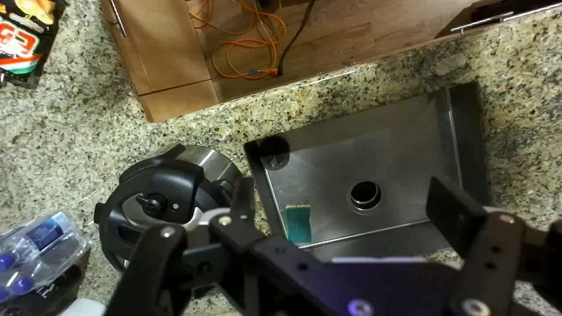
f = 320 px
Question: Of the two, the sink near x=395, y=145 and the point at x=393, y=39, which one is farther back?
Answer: the point at x=393, y=39

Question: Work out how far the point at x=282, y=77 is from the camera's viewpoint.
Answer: approximately 58.2 inches

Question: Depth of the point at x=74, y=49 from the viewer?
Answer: approximately 26.9 inches

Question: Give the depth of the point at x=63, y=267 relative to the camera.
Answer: approximately 29.2 inches

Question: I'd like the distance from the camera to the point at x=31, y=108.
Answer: approximately 28.6 inches

